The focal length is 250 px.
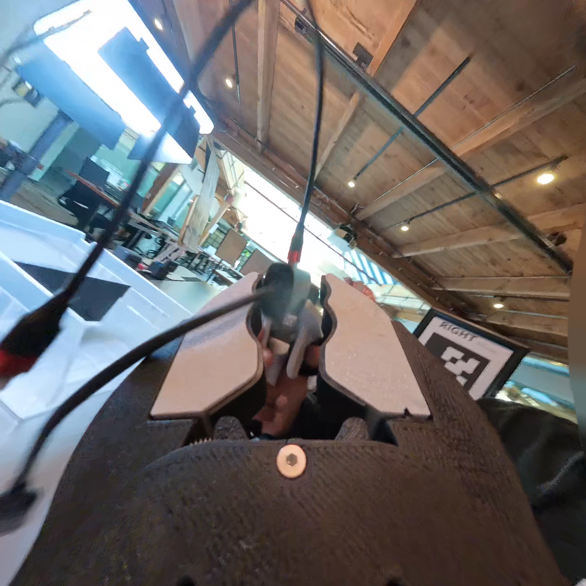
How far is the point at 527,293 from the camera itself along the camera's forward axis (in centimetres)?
381.8

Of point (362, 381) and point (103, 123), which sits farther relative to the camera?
point (103, 123)

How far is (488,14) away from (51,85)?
279.4 cm

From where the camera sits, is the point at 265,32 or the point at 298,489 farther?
the point at 265,32

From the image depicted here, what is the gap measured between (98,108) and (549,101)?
9.287 feet

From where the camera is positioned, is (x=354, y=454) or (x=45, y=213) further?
(x=45, y=213)

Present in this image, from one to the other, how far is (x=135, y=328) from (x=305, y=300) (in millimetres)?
353

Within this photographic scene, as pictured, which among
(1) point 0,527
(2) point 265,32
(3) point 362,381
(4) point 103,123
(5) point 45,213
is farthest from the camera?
(5) point 45,213

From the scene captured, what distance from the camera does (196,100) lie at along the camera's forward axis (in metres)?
0.451

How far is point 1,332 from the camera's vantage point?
8.33 inches

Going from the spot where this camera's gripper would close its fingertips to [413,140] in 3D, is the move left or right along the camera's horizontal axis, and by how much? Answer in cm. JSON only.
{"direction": "right", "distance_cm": 149.9}

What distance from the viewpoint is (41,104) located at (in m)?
4.103

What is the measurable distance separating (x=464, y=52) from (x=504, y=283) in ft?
11.716

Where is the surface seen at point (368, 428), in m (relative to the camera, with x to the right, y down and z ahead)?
(0.020, 0.035, 0.064)

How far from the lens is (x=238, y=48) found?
344.0 cm

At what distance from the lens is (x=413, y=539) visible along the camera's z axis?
4.0 centimetres

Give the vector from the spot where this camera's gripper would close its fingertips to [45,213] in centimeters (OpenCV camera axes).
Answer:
(-351.8, -112.3, 334.4)

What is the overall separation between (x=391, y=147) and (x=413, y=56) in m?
1.121

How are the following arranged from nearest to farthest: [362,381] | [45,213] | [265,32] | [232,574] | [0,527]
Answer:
1. [232,574]
2. [362,381]
3. [0,527]
4. [265,32]
5. [45,213]

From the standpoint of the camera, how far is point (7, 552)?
0.140 m

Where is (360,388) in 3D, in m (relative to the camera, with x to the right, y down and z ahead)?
(0.019, 0.027, 0.068)

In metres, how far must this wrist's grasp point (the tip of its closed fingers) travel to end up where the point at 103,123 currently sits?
0.714

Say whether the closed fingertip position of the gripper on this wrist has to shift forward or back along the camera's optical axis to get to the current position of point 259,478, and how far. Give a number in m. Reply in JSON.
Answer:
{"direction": "back", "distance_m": 0.097}

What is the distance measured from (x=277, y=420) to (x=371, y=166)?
4.420 metres

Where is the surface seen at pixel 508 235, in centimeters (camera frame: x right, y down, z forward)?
(275.3, -73.7, 313.4)

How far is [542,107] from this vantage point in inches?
73.32

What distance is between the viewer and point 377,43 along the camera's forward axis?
2377 mm
